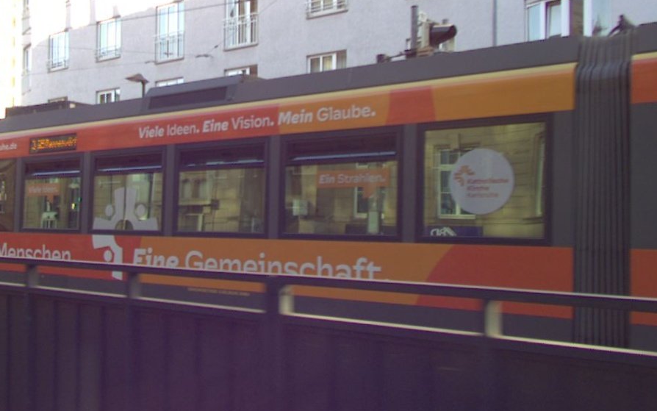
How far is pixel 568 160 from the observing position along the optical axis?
747cm

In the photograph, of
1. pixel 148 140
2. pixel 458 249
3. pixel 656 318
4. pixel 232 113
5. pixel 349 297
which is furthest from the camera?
pixel 148 140

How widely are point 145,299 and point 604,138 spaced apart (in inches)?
241

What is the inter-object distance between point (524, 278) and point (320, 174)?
2.55 metres

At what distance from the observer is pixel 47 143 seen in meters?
11.5

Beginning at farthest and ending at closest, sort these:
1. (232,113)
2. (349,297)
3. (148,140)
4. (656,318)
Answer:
1. (148,140)
2. (232,113)
3. (349,297)
4. (656,318)

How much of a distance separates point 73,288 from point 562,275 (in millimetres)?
7090

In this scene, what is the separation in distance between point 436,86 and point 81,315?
623cm

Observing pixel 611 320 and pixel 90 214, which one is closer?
pixel 611 320

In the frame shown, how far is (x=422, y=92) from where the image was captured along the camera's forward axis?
8.22 meters

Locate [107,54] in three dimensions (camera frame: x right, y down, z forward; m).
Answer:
(-8.78, -5.87, 28.22)

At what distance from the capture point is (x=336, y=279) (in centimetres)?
865

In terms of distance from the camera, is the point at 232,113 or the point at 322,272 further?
the point at 232,113

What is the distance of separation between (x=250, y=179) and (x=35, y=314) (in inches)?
157

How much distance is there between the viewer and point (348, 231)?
865 cm

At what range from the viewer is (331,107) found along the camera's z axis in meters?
8.77

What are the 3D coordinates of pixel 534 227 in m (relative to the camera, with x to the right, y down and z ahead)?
(1.99, 0.21, 7.77)

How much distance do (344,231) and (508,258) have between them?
1858 millimetres

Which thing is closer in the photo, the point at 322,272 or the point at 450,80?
the point at 450,80

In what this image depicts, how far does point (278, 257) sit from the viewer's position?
29.7 feet

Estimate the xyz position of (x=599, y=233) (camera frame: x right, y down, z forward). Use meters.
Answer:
(2.46, 0.25, 7.42)

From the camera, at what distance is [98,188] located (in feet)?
36.3

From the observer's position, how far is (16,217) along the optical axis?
11784 millimetres
